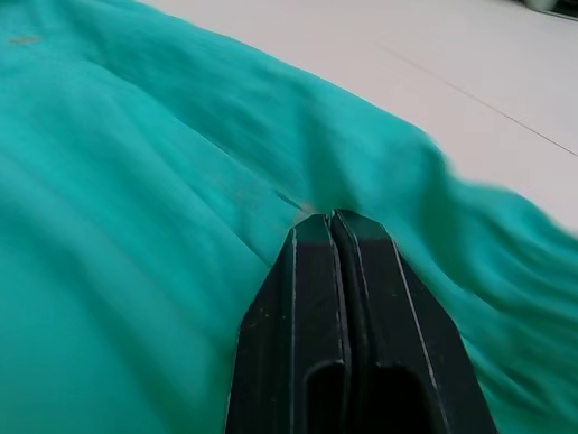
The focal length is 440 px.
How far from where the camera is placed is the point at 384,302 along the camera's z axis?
63 millimetres

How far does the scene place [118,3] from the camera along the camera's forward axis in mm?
164

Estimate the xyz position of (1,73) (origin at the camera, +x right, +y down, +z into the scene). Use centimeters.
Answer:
(-9.0, -4.5, 14.1)

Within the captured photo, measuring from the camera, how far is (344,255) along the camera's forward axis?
0.07 metres

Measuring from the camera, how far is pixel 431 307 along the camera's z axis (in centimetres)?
6.5

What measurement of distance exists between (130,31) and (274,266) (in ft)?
0.39

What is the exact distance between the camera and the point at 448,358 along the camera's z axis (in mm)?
59

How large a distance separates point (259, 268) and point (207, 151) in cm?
3.9

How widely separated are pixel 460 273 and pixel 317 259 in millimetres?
39

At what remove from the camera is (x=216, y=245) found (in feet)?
0.32

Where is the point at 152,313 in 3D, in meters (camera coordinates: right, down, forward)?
(-0.026, 0.019, 0.085)

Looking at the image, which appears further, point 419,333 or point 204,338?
point 204,338

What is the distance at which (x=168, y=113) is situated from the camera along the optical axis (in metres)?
0.13

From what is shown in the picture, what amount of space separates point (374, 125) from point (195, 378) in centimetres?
7.9

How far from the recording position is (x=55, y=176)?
0.11 meters

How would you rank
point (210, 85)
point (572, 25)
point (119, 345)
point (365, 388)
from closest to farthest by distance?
point (365, 388) → point (119, 345) → point (210, 85) → point (572, 25)

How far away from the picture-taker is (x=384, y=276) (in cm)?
6.8

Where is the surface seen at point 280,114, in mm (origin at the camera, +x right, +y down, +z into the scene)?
(-2, -28, 122)

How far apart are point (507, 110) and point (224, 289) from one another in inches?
7.76

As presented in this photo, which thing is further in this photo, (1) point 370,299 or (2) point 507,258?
(2) point 507,258

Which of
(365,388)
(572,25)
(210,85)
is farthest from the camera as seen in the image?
(572,25)

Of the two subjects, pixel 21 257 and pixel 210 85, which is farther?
pixel 210 85
